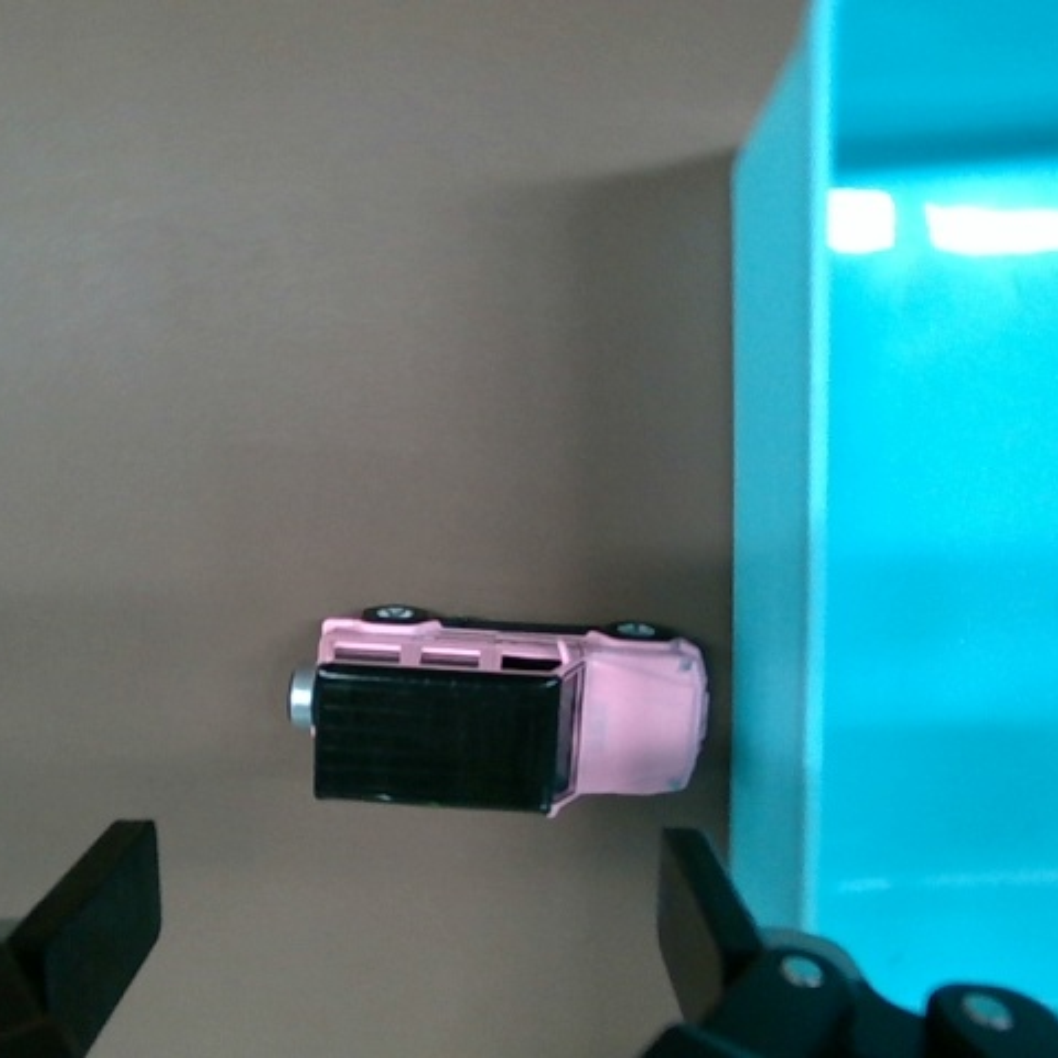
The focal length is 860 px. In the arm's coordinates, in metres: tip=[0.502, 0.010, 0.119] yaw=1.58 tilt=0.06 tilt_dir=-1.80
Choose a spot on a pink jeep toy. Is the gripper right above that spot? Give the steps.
Pink jeep toy: at (426, 710)
Going straight down, the gripper lands at: (441, 734)
Error right in the picture ≈ -0.004 m
Error up in the picture ≈ 0.007 m
Picture right, in the arm's axes = (cos(yaw), sin(yaw)) = (cos(1.58), sin(1.58)) = (-0.009, 1.000)
Picture up, in the arm's axes = (-sin(yaw), cos(yaw)) = (-1.000, -0.009)
Move = error right · picture right + error up · picture up = -0.004 · (-0.009, 1.000) + 0.007 · (-1.000, -0.009) = (-0.007, -0.004) m
New position = tip + move = (0.502, 0.010) + (-0.007, -0.004) = (0.495, 0.006) m
Distance to move = √((-0.007)² + (-0.004)²) = 0.008 m
Lined up (within 0.02 m)? 0.008 < 0.02, so yes
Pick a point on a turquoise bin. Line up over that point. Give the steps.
Turquoise bin: at (955, 188)
Going straight down, the gripper lands at: (441, 734)
Error right in the picture ≈ 0.146 m
Error up in the picture ≈ 0.148 m
Picture right, in the arm's axes = (cos(yaw), sin(yaw)) = (cos(1.58), sin(1.58)) = (-0.009, 1.000)
Picture up, in the arm's axes = (-sin(yaw), cos(yaw)) = (-1.000, -0.009)
Move = error right · picture right + error up · picture up = 0.146 · (-0.009, 1.000) + 0.148 · (-1.000, -0.009) = (-0.149, 0.145) m
New position = tip + move = (0.502, 0.010) + (-0.149, 0.145) = (0.353, 0.155) m
Distance to move = √((-0.149)² + 0.145²) = 0.208 m
Lined up already (within 0.02 m)? 0.208 ≥ 0.02, so no
